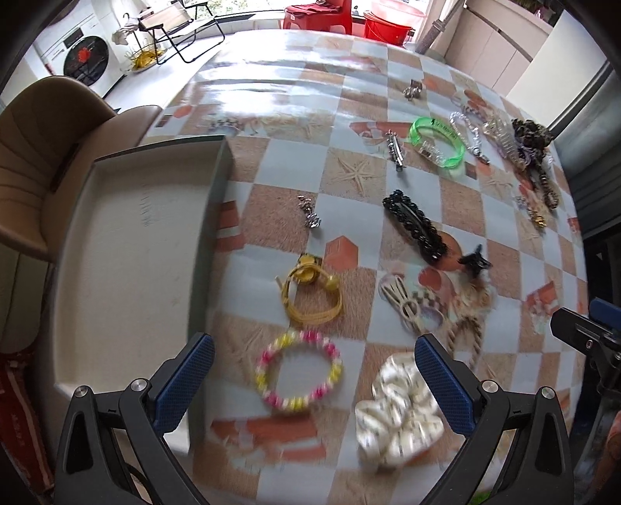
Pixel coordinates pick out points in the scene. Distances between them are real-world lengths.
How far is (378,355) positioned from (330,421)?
72 millimetres

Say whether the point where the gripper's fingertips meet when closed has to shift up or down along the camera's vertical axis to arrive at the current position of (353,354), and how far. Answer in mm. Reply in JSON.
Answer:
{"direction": "down", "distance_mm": 40}

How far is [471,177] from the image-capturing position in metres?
0.24

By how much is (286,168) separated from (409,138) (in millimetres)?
160

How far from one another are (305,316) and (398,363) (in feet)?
0.29

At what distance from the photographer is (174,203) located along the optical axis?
21.4cm

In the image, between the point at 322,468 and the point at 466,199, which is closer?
the point at 322,468

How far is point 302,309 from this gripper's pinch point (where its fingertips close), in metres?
0.07

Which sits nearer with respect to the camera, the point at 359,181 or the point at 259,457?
the point at 259,457

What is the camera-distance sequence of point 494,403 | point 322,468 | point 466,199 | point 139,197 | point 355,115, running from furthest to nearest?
point 355,115, point 466,199, point 139,197, point 322,468, point 494,403

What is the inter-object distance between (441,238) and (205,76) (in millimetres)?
429

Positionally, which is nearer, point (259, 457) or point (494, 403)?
point (494, 403)

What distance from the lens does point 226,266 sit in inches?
8.12

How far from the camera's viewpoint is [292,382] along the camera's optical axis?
18.5cm

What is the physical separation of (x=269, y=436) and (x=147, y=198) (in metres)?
0.27

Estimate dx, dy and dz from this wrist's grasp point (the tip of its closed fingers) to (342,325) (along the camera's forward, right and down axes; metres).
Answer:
(0.067, 0.025, 0.016)

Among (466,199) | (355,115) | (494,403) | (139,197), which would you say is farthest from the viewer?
(355,115)

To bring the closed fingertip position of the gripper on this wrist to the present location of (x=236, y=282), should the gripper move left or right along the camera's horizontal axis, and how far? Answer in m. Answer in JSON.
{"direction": "left", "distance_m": 0.067}

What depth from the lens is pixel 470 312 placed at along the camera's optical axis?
0.669ft

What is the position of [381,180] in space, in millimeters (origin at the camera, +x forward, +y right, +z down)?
(234, 71, -89)

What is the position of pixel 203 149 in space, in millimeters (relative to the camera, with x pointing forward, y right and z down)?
(213, -116, -123)

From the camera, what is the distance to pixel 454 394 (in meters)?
0.07

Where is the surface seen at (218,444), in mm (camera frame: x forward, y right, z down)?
(164, -88, 166)

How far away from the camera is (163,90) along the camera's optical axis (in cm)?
54.6

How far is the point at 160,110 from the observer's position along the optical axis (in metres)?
0.43

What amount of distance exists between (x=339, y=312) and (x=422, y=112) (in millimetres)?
304

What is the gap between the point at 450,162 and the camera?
0.787 feet
